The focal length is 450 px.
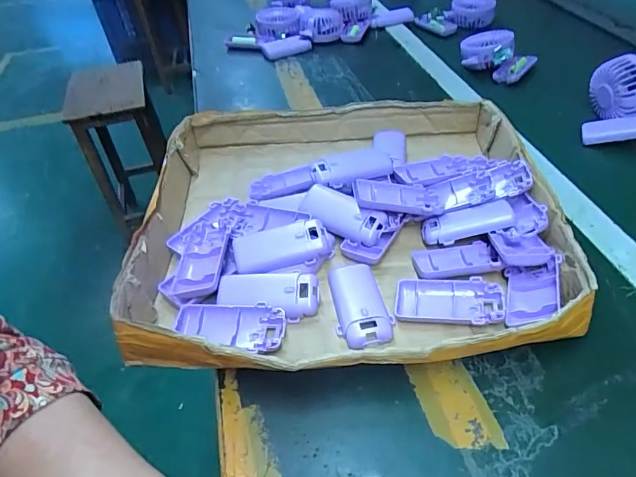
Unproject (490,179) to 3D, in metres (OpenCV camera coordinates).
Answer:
(0.193, -0.066, 0.488)

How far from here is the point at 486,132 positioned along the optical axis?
575mm

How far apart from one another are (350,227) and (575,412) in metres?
0.26

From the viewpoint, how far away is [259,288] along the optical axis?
42.3 cm

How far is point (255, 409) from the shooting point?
36.5 cm

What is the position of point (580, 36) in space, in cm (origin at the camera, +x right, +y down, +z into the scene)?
(57.4, -44.4, 94.1)

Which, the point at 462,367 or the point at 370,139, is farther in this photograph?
the point at 370,139

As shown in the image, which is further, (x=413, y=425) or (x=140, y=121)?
(x=140, y=121)

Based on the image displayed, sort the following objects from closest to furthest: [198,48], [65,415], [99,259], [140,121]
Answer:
[65,415] → [198,48] → [140,121] → [99,259]

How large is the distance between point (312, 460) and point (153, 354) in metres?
0.15

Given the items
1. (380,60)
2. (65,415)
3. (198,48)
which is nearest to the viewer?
(65,415)

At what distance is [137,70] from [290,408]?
149.8 centimetres

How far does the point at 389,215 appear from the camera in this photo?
471mm

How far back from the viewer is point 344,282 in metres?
0.43

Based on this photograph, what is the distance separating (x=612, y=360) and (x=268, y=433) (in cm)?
29.0

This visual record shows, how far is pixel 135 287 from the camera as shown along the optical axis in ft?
1.30

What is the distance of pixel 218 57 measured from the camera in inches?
37.87

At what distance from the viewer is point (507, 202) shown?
45.7cm

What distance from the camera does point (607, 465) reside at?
30.7cm

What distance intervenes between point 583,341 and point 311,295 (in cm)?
24.4

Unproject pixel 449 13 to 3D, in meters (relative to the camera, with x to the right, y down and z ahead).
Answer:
(0.287, -0.489, 0.952)

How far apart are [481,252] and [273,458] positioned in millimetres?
279
